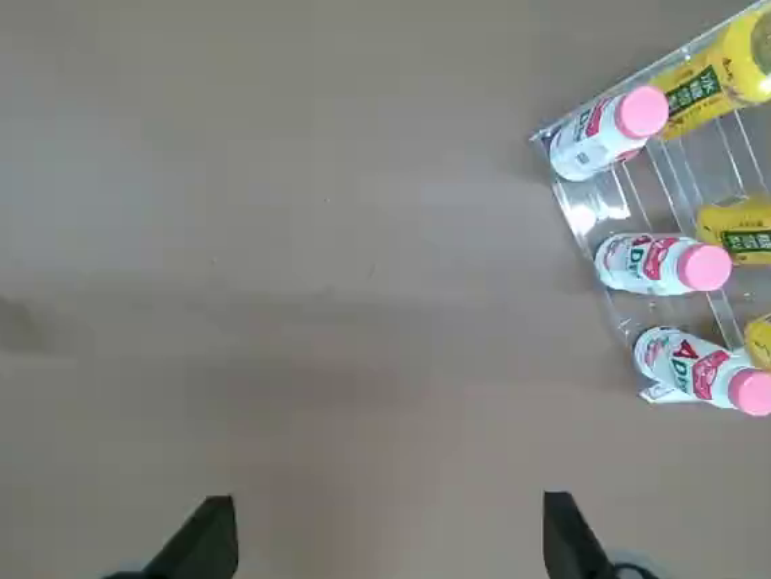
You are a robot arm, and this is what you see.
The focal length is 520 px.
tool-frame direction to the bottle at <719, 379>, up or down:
down
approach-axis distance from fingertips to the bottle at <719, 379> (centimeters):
31.9
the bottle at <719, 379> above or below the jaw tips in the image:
above
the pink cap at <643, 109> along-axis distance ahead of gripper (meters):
0.288
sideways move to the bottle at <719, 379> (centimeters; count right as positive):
27.9
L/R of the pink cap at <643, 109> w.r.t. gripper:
right
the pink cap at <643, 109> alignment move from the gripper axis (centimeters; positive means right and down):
(18.6, -18.9)
